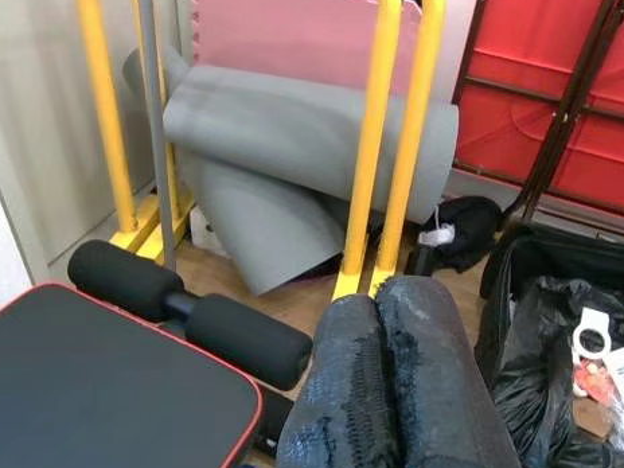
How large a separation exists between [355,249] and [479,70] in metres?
0.426

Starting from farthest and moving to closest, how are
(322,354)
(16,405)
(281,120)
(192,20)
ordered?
1. (192,20)
2. (281,120)
3. (16,405)
4. (322,354)

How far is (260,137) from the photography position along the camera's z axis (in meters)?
0.980

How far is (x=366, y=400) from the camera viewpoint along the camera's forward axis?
0.067 m

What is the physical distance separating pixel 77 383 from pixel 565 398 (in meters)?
0.604

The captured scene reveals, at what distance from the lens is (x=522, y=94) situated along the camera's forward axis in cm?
102.6

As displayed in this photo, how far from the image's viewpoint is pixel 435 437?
62 millimetres

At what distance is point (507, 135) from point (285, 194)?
46.8 cm

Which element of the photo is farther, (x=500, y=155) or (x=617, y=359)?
(x=500, y=155)

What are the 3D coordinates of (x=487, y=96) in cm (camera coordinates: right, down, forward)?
(35.3, -27.6, 105.8)

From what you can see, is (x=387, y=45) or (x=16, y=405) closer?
(x=16, y=405)

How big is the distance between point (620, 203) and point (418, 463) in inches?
47.17

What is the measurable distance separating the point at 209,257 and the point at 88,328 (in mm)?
655

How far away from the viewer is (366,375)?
7.1 cm

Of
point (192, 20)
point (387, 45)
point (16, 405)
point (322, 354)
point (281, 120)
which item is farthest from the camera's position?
point (192, 20)

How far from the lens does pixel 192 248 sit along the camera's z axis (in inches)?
47.41

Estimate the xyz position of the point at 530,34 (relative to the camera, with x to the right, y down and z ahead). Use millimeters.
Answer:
(405, -369, 965)

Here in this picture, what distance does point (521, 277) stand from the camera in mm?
909

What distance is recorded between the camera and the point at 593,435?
774 millimetres

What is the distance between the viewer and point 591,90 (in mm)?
976

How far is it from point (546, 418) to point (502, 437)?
2.433ft

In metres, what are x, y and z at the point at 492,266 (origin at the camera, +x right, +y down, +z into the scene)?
(0.328, 0.059, 0.962)

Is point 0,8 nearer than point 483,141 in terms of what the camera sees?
Yes
